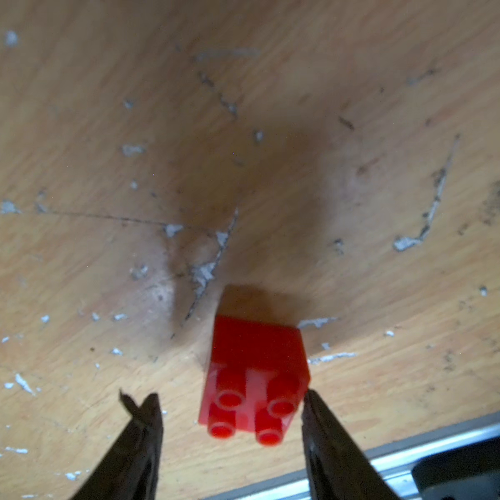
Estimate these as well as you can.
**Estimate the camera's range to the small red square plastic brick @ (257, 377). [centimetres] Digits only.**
8.2

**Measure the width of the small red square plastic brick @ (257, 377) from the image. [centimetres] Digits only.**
2.9

